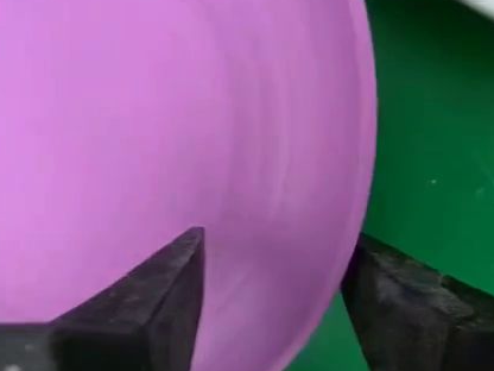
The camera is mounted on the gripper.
Query: gripper-frame offset to the purple plate at (103, 106)?
Result: left: 5.0cm; up: 3.7cm; forward: 1.9cm
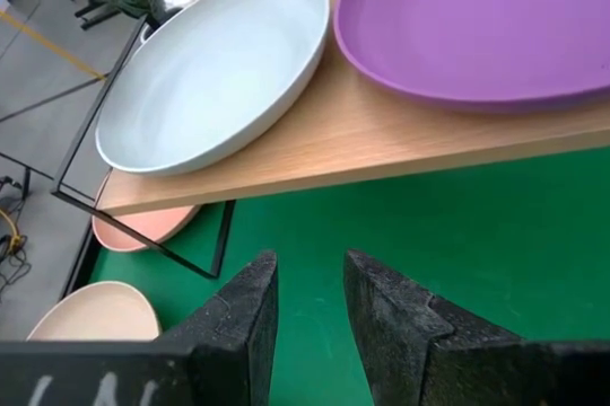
Query: gripper-frame offset to the shelf board at (355, 134)?
Result: right: 3.2cm; up: 2.4cm; forward: 10.7cm
